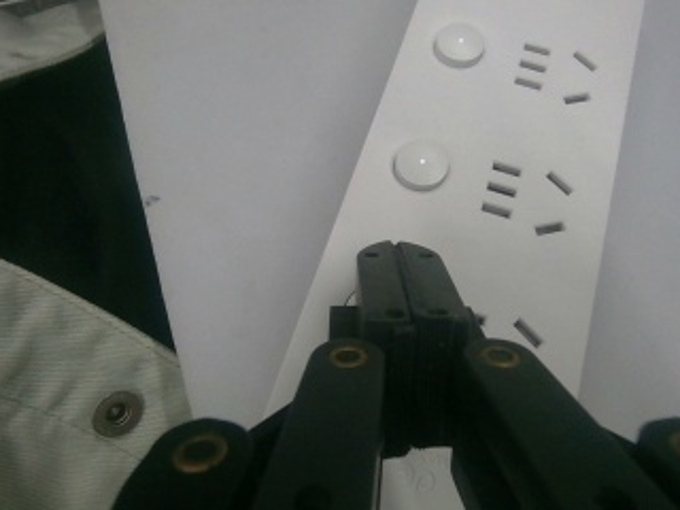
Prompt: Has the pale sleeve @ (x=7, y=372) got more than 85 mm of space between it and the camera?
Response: yes

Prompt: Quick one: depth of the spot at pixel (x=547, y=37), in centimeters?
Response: 14 cm, roughly.

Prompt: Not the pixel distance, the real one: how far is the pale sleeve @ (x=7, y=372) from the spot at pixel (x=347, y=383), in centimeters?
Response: My estimate is 15 cm.

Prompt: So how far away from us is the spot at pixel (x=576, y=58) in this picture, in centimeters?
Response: It's 14 cm away.

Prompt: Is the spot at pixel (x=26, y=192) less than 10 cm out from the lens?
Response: no

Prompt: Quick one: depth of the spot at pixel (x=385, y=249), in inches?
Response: I'd say 4 in.

